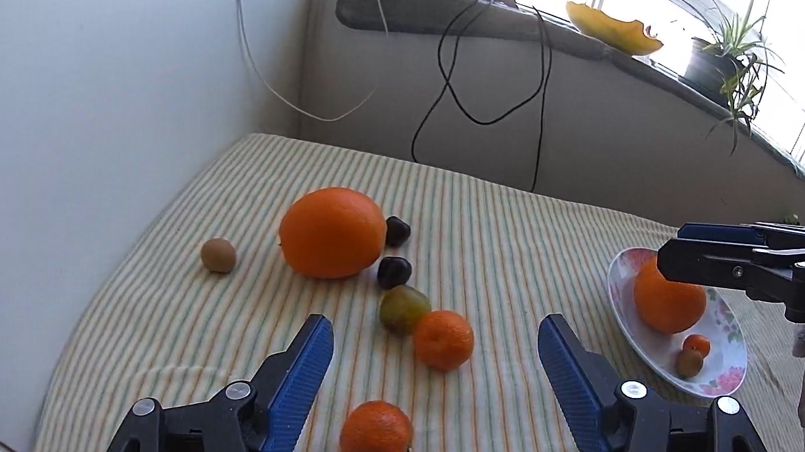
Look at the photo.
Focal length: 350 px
- Identify which is larger in the physical world, the smaller orange at (444, 336) or the large orange at (332, 232).
(1) the large orange (2) the smaller orange
- 1
- Which way does the floral bowl at (722, 375) have to go in the picture to reach the large orange at (332, 232)? Up or down?
(1) down (2) up
- 2
- To get to the large orange at (332, 232) in this view, which way must the floral bowl at (722, 375) slide, left or right?
(1) right (2) left
- 2
- To put the smaller orange at (444, 336) where the floral bowl at (722, 375) is, should it go right or left in the photo?
(1) left (2) right
- 2
- When the large orange at (332, 232) is moved to the smaller orange at (444, 336), is the motion up or down in the image?
(1) down (2) up
- 1
